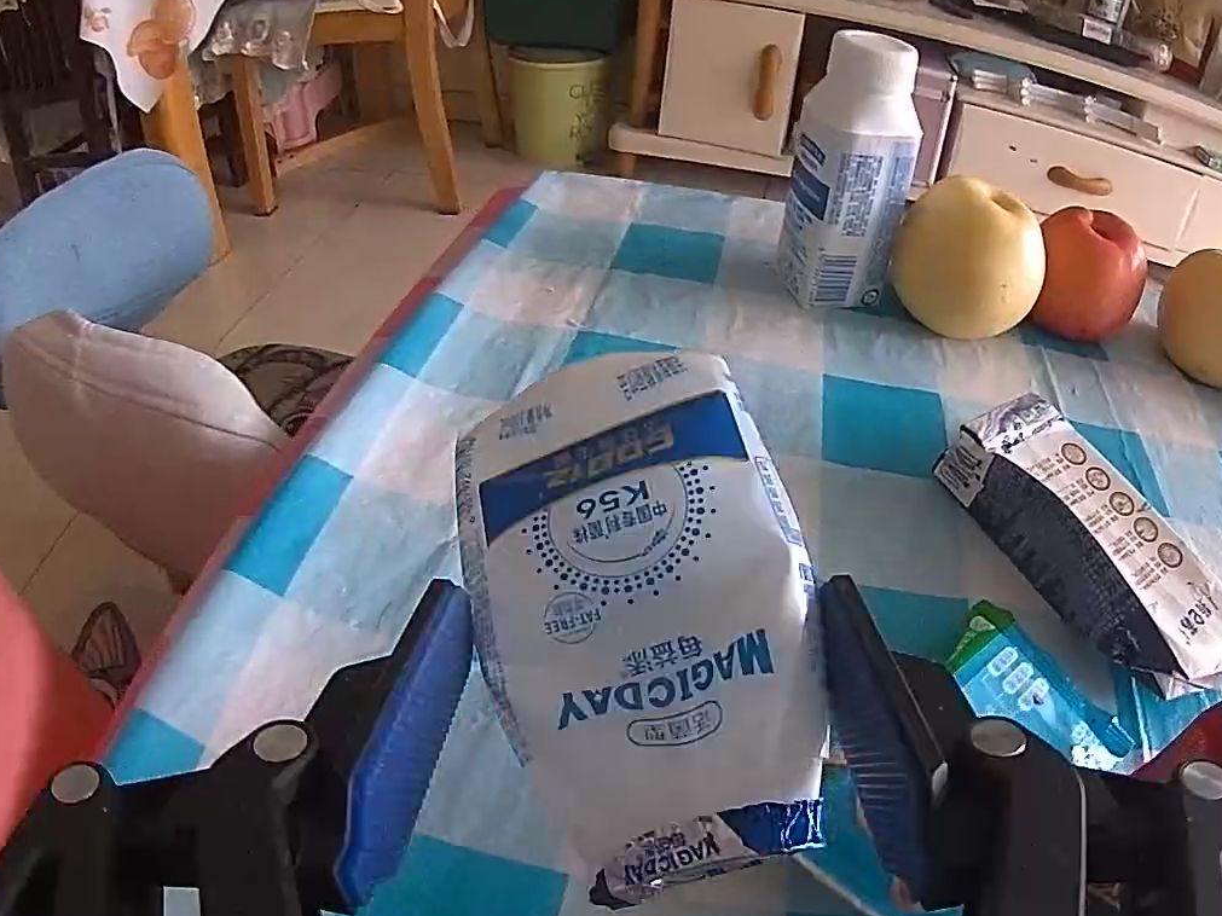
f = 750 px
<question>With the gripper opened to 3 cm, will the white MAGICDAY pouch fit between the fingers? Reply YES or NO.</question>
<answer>NO</answer>
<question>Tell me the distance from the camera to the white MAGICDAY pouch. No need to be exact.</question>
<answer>11 cm</answer>
